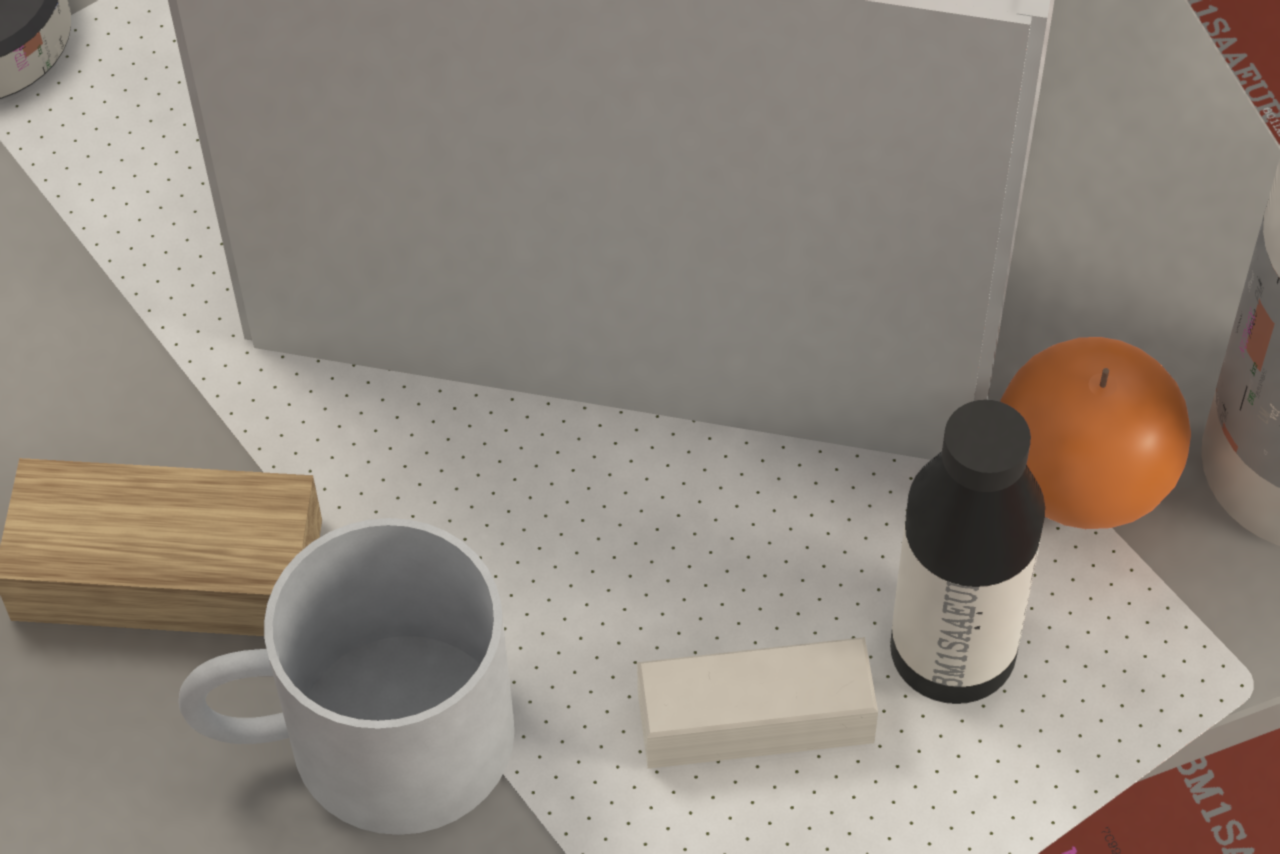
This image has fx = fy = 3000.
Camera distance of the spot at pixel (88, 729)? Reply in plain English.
Around 1164 mm.
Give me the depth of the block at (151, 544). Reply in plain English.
I'd estimate 1166 mm.
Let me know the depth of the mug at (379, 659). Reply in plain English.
The depth is 1173 mm.
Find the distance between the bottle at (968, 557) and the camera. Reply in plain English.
Maybe 1069 mm.
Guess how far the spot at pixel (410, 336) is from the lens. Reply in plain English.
Close to 1223 mm.
